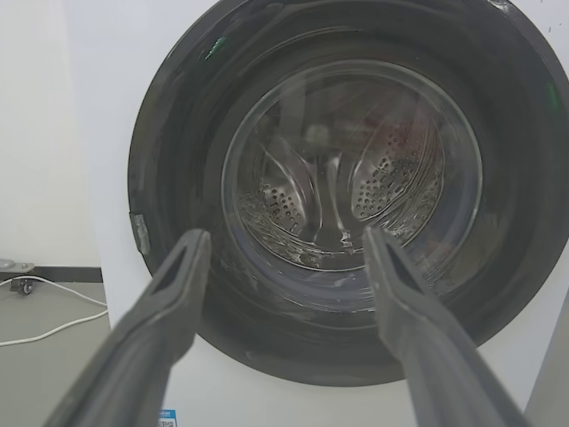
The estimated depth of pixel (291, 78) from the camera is 17 in.
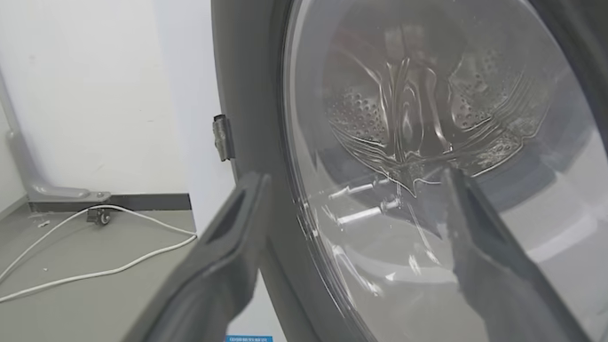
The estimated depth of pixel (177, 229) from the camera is 46 in.
